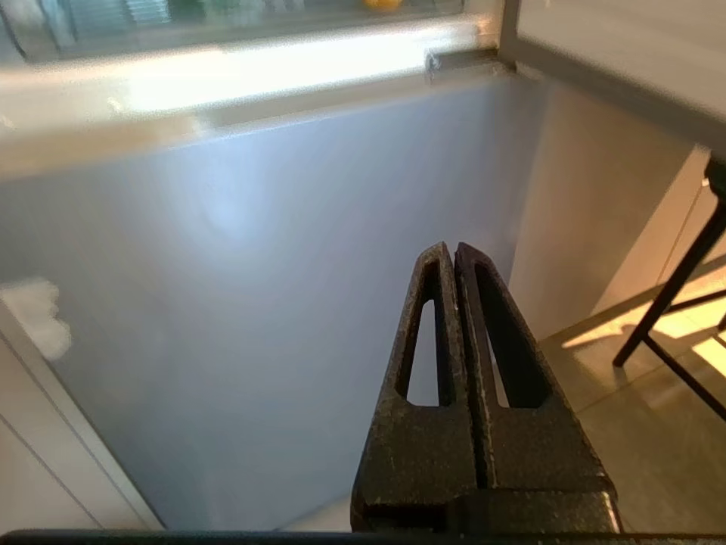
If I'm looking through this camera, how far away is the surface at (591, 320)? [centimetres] about 134.0 centimetres
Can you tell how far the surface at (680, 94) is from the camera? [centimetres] about 38.2 centimetres
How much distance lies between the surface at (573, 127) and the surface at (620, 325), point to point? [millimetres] about 776 millimetres
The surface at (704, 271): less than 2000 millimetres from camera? yes
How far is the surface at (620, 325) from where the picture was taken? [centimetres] about 133.2 centimetres
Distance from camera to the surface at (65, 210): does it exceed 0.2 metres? yes
